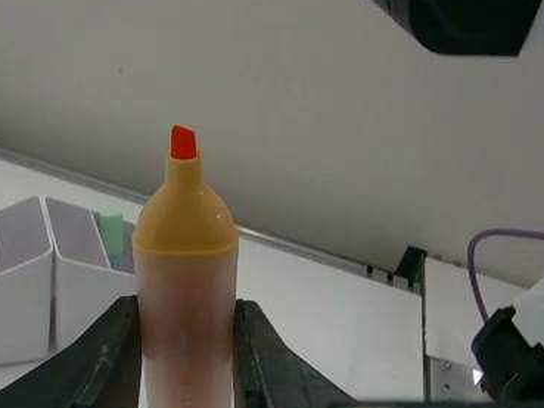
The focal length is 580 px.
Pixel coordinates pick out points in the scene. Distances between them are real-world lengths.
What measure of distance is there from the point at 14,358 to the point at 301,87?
474mm

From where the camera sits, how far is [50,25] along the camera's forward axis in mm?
769

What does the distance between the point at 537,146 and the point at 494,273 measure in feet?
0.644

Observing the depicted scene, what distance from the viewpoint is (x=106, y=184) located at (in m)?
0.831

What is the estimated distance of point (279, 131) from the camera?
795 millimetres

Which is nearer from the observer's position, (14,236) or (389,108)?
(14,236)

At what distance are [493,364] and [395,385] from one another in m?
0.137

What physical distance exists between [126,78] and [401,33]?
0.362m

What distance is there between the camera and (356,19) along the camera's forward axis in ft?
2.314

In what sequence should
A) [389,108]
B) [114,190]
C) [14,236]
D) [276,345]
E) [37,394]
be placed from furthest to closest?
[114,190] → [389,108] → [14,236] → [276,345] → [37,394]

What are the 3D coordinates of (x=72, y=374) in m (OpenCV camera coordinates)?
(-0.033, 0.028, 0.090)

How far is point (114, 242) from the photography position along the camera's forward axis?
22.34 inches

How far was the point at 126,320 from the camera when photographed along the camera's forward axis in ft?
0.403

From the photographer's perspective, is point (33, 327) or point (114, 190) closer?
point (33, 327)

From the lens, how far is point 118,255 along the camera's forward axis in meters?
0.568

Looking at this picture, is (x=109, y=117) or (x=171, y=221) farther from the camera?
(x=109, y=117)

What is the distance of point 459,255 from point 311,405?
0.810 meters

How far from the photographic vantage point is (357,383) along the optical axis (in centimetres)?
62.3

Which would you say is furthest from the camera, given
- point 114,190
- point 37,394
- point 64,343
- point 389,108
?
point 114,190

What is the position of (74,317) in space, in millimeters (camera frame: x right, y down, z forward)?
(-185, 106, 519)

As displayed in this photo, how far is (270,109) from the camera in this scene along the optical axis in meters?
0.780

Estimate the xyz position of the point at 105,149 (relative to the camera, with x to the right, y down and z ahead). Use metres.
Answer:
(-0.252, -0.082, 0.855)

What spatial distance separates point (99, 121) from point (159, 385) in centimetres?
74.9
